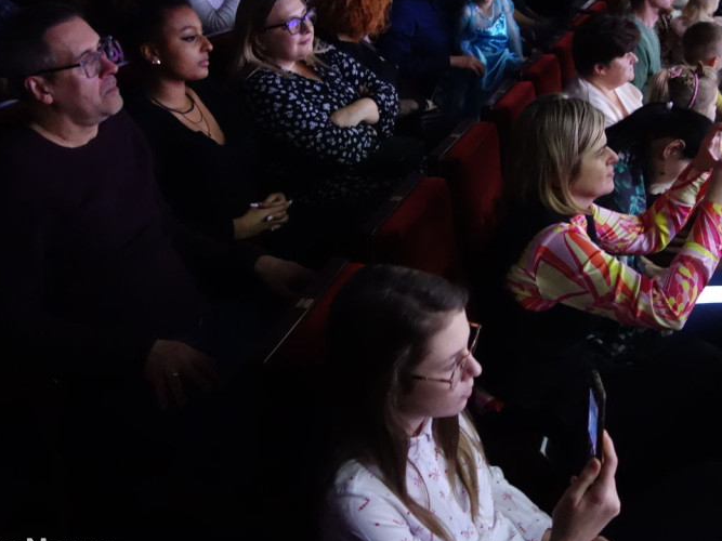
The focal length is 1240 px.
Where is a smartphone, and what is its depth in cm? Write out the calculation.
Position in the image: (595, 414)
Edge pixels: (594, 457), (595, 370)
Apparent size = √((595 - 594)² + (457 - 370)²) = 87 px
True size ≈ 12.8 cm
Distance = focal length × true size / apparent size = 1240 × 12.8 / 87 = 182.4 cm
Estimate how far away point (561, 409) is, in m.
2.437
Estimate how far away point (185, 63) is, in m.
2.785
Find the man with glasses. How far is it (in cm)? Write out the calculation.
Position in the image: (95, 234)
Edge pixels: (16, 14), (162, 406)
Apparent size = √((162 - 16)² + (406 - 14)²) = 418 px
True size ≈ 80.2 cm
Distance = focal length × true size / apparent size = 1240 × 80.2 / 418 = 237.9 cm
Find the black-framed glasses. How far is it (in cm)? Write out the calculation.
Position in the image: (92, 60)
Edge pixels: (30, 74), (120, 50)
Apparent size = √((120 - 30)² + (74 - 50)²) = 93 px
True size ≈ 18.6 cm
Distance = focal length × true size / apparent size = 1240 × 18.6 / 93 = 248.0 cm
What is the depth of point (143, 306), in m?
2.455
